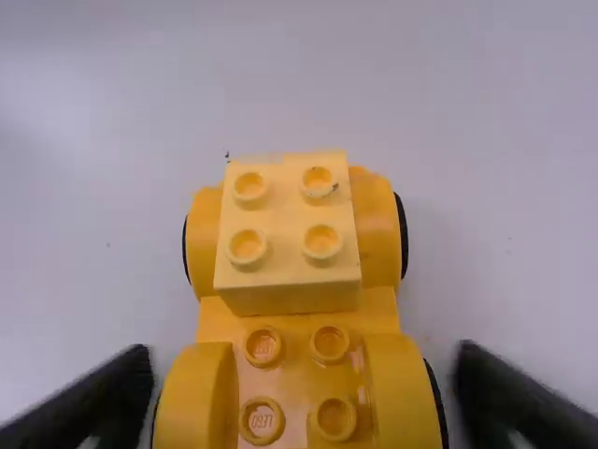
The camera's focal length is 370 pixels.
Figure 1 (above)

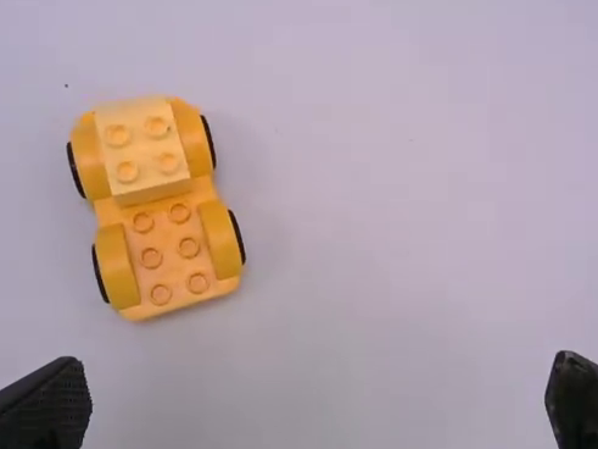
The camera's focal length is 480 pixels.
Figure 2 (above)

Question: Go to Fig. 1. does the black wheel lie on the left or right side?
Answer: right

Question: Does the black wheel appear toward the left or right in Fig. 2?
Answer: left

